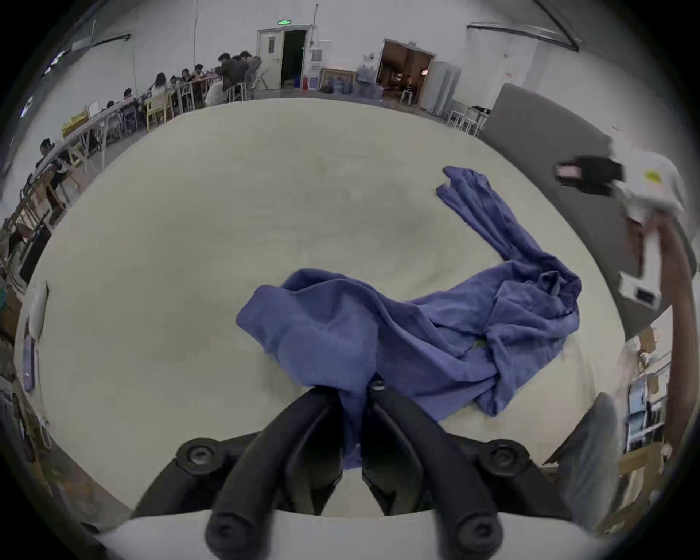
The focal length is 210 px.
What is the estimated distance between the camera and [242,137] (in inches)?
16.09

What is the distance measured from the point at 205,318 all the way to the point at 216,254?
0.256 ft

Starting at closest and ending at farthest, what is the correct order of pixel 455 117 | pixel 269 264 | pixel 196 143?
1. pixel 269 264
2. pixel 196 143
3. pixel 455 117

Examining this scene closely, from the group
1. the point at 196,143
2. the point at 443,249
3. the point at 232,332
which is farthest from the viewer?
the point at 196,143

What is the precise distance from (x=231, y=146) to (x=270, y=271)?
1.314ft

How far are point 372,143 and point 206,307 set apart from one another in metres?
0.518

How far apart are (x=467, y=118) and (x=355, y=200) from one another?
560.3 centimetres

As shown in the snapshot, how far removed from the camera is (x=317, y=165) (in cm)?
34.6

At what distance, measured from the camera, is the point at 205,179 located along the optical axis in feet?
0.939

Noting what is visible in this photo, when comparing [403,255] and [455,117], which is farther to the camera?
[455,117]

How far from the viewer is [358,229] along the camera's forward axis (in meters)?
0.262

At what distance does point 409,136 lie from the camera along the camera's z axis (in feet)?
1.892

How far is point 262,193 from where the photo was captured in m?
0.277

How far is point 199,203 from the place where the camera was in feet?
0.819

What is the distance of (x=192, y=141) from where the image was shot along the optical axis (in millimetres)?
397

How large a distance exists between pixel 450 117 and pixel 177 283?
6774 mm

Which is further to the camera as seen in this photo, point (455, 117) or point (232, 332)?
point (455, 117)

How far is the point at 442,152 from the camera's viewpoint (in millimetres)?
545

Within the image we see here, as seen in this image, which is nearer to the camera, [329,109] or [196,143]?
[196,143]

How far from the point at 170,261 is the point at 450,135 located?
3.729 feet

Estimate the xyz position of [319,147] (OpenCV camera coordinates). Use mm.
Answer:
(-68, -296, 399)

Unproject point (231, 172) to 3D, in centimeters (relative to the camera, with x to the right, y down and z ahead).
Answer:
(-21.6, -19.7, 30.4)

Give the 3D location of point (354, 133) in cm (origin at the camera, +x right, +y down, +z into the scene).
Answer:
(1.1, -41.9, 49.6)
